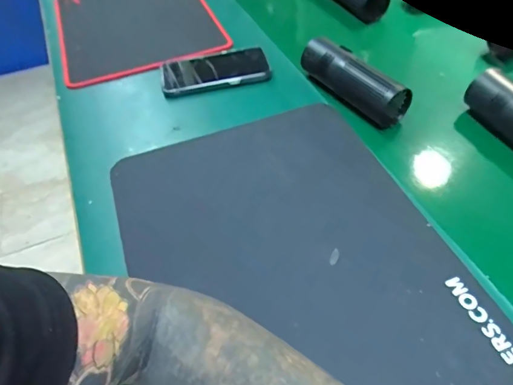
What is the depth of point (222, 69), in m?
0.64
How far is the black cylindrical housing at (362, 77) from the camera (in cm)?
57.5
